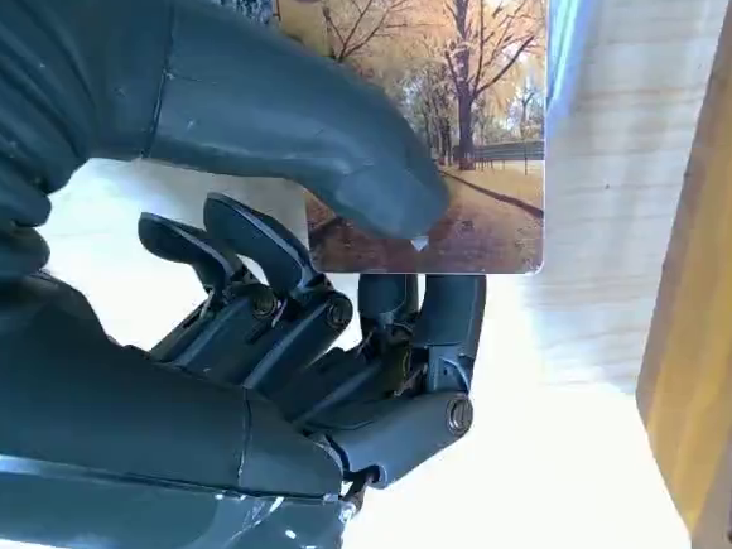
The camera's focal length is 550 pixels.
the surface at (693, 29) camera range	5 in.
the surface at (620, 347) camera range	8 in.
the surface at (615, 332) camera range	7 in.
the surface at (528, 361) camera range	8 in.
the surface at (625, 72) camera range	5 in.
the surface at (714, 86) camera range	5 in.
